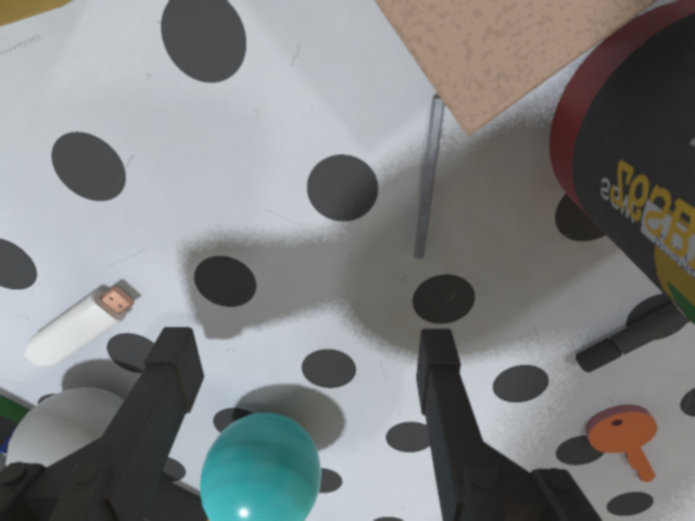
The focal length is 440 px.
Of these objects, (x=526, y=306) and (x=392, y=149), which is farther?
(x=526, y=306)

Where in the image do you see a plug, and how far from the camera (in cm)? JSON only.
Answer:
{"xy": [78, 327], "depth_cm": 14.2}

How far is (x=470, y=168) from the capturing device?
117 mm

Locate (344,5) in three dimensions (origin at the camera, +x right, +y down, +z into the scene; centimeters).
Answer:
(-0.1, -5.7, 9.8)

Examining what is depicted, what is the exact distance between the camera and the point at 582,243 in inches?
5.05

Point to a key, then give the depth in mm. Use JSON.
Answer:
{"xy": [624, 435], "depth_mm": 168}

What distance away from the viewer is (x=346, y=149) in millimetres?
116

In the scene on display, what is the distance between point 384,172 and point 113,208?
7.9 centimetres

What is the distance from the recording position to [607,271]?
13.3cm

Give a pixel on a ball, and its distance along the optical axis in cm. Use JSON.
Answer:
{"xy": [261, 471], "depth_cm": 14.0}

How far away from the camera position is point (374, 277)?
0.450ft

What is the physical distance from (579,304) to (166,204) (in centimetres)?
13.1

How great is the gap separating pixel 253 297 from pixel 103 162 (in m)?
0.058

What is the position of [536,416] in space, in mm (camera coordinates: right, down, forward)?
(73, 60, 169)

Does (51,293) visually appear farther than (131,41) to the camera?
Yes

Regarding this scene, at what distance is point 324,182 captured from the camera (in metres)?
0.121

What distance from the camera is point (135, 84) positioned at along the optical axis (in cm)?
10.9

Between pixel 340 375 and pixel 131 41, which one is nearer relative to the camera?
pixel 131 41

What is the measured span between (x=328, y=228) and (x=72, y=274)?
0.278ft

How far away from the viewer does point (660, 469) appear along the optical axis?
0.603 feet
